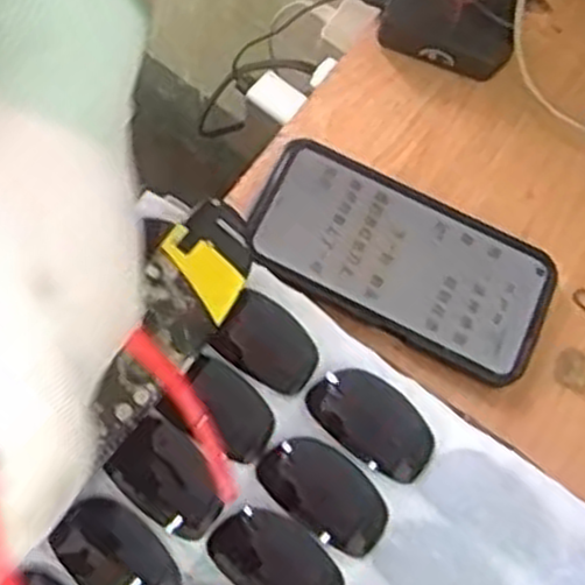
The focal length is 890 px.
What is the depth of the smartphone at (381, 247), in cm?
48.4
